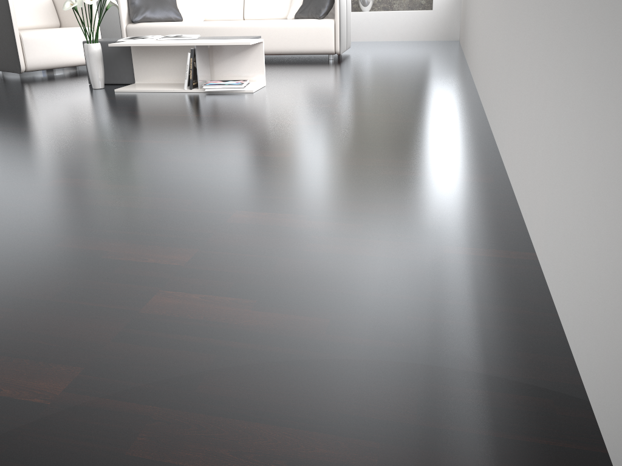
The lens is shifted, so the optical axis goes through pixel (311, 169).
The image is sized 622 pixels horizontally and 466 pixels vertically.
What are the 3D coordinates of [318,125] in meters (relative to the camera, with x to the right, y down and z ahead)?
(0.04, -0.20, 2.47)

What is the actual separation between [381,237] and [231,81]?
99.1 inches

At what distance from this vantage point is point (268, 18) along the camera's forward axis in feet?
18.5

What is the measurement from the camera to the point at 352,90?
11.2 feet

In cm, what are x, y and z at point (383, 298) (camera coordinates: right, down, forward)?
(14, 25, 103)

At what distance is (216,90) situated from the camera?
3423mm

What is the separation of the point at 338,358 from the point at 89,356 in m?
0.41

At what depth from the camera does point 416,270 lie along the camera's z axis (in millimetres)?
1132

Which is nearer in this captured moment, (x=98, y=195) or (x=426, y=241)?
(x=426, y=241)

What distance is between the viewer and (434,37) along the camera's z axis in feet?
23.2

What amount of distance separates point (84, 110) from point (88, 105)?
13 cm

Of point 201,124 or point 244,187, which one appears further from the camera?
point 201,124

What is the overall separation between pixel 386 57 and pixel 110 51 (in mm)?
2607

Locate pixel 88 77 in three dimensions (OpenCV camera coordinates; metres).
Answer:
(-1.64, -0.68, 3.95)

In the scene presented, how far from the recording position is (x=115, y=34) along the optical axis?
8102 mm

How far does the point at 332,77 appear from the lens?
399 centimetres

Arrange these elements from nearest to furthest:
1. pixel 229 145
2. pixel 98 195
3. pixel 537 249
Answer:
pixel 537 249
pixel 98 195
pixel 229 145

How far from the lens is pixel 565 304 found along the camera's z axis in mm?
916

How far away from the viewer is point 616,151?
69 cm

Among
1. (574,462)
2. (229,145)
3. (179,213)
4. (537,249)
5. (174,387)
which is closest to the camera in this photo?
(574,462)

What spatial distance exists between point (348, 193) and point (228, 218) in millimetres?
373

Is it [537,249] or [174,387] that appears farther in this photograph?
[537,249]

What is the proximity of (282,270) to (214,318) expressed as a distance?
8.2 inches
